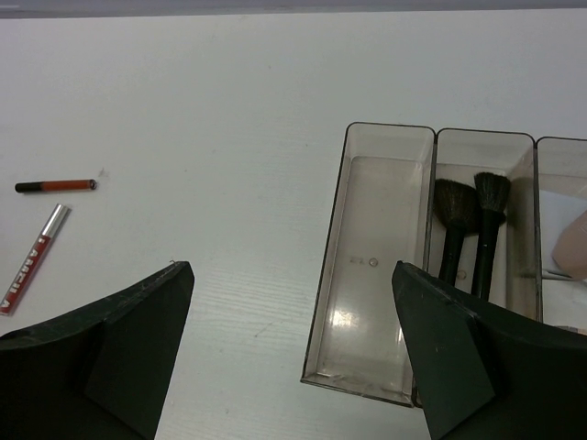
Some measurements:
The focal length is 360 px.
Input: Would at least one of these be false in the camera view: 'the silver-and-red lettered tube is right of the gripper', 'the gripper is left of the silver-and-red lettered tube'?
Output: yes
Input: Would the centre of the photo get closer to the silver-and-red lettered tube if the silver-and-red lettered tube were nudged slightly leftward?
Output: no
